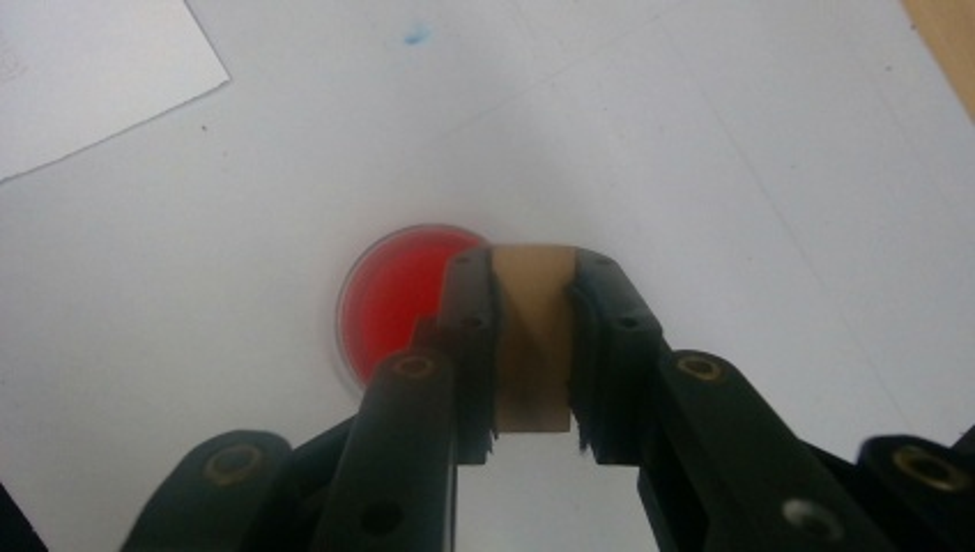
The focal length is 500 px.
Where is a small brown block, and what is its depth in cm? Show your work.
Pixel: (530, 346)
Opposite edges: (534, 244), (534, 431)
Size in the image = 431 - 244 = 187 px
Physical size ~ 3.6 cm
Depth = focal length * physical size / size in the image = 500 * 3.6 / 187 = 9.6 cm
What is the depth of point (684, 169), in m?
0.254
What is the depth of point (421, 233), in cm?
20.7
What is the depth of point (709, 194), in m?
0.256
